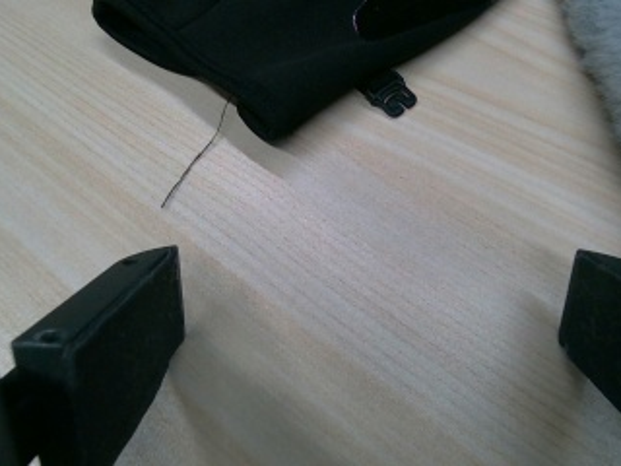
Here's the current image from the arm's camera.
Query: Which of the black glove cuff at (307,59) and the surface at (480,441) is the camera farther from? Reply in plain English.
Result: It's the black glove cuff at (307,59).
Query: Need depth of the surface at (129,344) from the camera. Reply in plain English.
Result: Approximately 2.6 in.
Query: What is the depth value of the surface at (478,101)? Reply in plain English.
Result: 5.2 in or so.
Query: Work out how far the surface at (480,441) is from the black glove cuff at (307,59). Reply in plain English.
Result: Roughly 4.3 in.
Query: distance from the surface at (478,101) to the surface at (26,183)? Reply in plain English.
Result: About 5.4 in.
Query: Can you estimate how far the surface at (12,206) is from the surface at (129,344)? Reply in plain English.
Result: Around 3.2 in.
